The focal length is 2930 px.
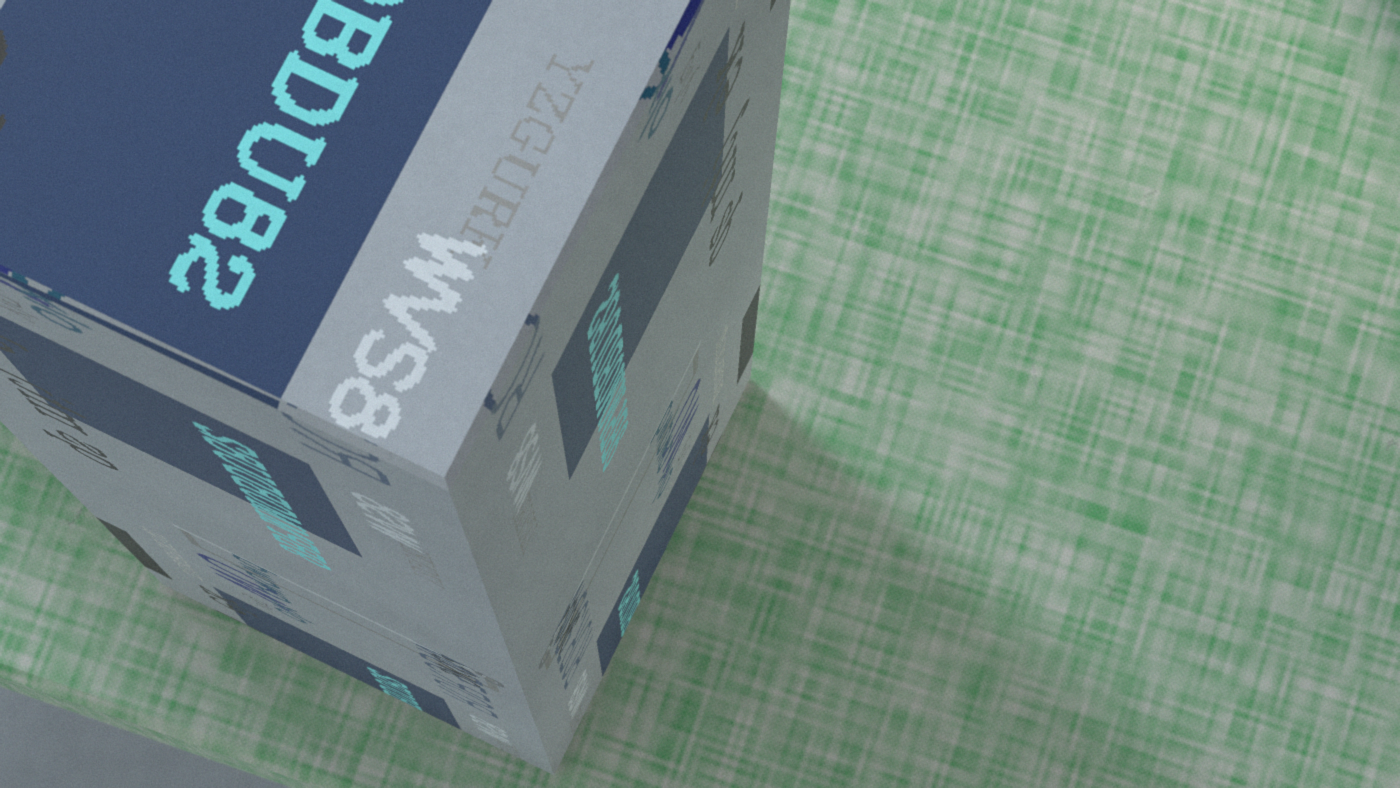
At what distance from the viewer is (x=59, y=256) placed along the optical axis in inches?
9.79

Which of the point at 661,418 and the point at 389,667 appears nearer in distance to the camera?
the point at 661,418

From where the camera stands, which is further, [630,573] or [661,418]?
[630,573]

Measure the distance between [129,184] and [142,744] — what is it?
914mm

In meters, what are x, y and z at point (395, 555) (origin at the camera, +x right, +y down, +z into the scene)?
(-0.031, 0.017, 0.300)

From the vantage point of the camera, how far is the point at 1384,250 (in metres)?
0.482

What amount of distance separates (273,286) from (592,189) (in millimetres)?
28

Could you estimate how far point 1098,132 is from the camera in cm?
48.6

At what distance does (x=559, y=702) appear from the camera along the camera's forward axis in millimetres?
416

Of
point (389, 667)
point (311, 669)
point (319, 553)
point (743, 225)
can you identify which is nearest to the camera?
point (319, 553)

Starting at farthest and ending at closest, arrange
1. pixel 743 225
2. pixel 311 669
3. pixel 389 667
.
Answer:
pixel 311 669 → pixel 389 667 → pixel 743 225

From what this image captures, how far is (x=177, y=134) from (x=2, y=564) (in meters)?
0.232

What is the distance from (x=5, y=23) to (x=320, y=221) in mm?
33

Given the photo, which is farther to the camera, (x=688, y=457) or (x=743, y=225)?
(x=688, y=457)

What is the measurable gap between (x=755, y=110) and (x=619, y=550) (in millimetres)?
93

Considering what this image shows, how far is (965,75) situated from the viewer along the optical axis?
488 millimetres

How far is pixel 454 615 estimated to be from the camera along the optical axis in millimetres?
324

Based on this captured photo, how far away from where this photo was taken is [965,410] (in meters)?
0.475

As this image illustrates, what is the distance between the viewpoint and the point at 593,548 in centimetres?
36.8

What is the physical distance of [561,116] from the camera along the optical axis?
25.2 cm

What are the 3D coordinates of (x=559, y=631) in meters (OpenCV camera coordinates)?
(-0.018, 0.030, 0.374)

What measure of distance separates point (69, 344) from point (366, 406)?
0.037 meters

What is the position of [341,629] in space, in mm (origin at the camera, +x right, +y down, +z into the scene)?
(-49, 32, 399)
